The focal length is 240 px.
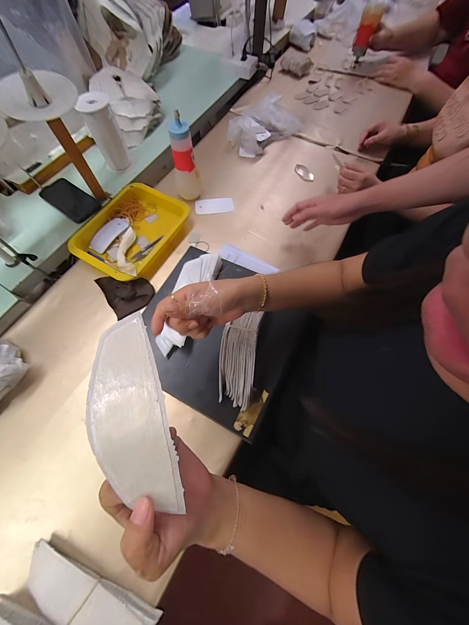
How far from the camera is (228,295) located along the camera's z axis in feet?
1.018

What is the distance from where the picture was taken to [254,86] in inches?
32.13

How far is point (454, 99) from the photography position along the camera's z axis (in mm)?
576

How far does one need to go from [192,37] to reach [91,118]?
0.807m

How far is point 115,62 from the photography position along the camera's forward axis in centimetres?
68.9

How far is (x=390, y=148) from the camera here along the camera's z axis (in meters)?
0.707

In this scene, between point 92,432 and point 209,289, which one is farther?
point 209,289

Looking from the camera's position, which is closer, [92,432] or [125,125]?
[92,432]

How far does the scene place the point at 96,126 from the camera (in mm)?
532

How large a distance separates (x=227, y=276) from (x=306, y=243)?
0.752 feet

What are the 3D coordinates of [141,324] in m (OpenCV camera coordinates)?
(-0.098, 0.011, 0.247)

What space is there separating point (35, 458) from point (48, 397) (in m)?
0.099

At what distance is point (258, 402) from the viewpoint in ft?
1.446

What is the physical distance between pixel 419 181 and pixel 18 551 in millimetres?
881

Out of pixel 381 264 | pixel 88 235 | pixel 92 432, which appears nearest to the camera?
pixel 92 432

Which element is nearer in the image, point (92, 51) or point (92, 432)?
point (92, 432)

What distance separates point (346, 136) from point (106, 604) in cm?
116.4

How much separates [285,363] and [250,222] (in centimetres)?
36.3

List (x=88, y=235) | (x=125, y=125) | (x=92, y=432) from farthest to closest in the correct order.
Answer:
(x=125, y=125) → (x=88, y=235) → (x=92, y=432)

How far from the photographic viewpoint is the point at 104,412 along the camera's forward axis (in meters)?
0.185

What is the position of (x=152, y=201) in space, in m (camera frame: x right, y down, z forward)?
(-0.222, -0.297, 0.612)

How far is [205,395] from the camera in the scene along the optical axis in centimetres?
44.0

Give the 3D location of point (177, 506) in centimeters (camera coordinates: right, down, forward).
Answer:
(-4.8, 15.8, 20.3)
